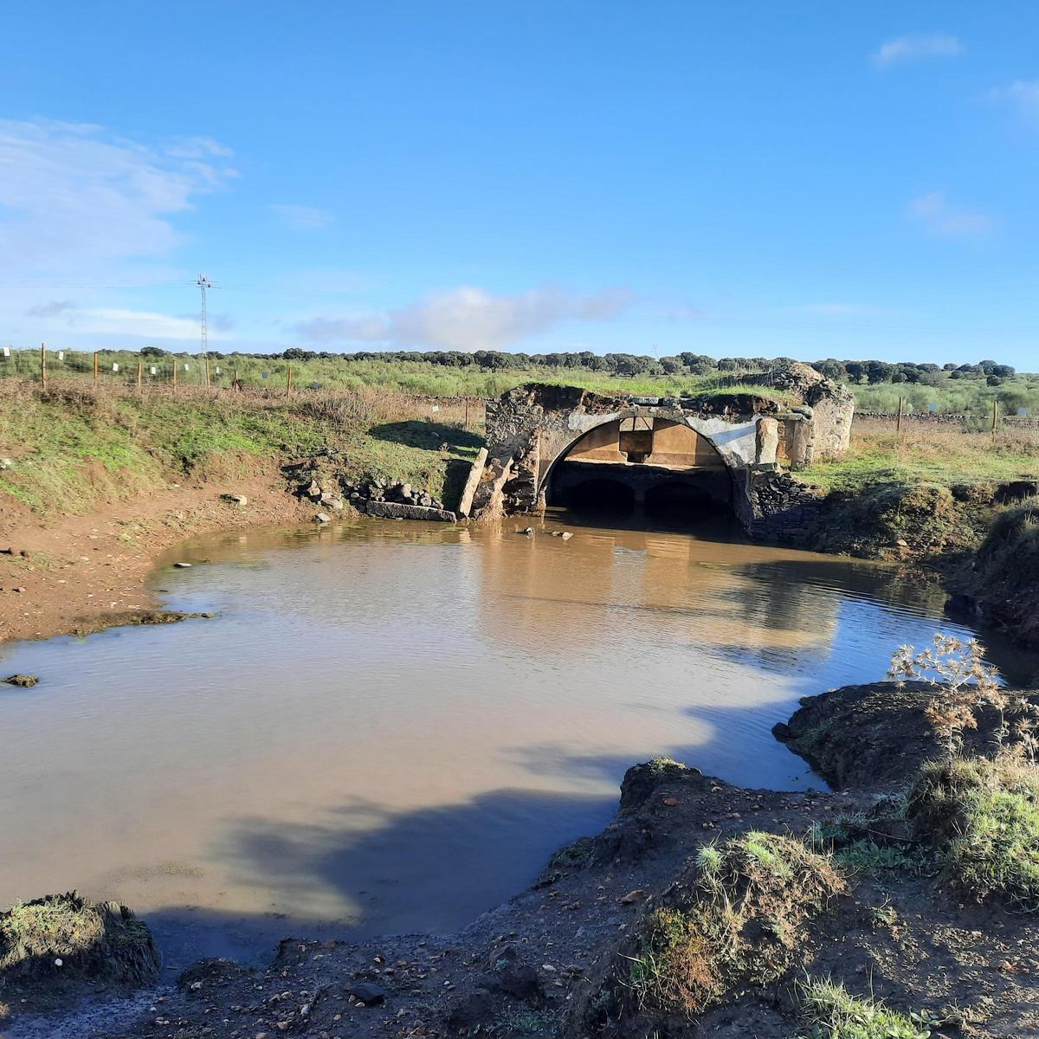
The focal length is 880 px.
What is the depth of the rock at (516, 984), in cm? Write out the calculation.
Edges: (498, 984), (541, 984)
Real span: about 20.5 cm
Apparent span = 541 - 498 = 43 px
Depth = focal length * real span / apparent span = 880 * 20.5 / 43 = 419.5 cm
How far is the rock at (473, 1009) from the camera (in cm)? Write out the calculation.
Edges: (448, 1030), (491, 994)
Real span: about 25.3 cm
Apparent span = sqrt((491 - 448)^2 + (1030 - 994)^2) = 56 px
Depth = focal length * real span / apparent span = 880 * 25.3 / 56 = 397.6 cm
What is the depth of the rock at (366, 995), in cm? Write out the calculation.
Edges: (348, 991), (385, 996)
Real span: about 18.2 cm
Apparent span = sqrt((385 - 348)^2 + (996 - 991)^2) = 37 px
Depth = focal length * real span / apparent span = 880 * 18.2 / 37 = 432.9 cm
